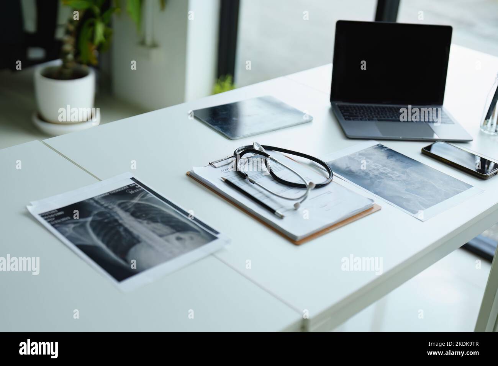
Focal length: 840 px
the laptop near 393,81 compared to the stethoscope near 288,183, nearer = The stethoscope
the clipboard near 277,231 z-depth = 4.7 feet
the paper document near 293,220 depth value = 4.7 feet
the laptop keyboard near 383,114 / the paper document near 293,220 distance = 1.7 feet
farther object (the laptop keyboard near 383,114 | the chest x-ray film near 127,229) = The laptop keyboard
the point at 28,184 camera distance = 4.9 feet
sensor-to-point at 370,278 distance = 4.4 feet
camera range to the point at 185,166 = 5.2 feet
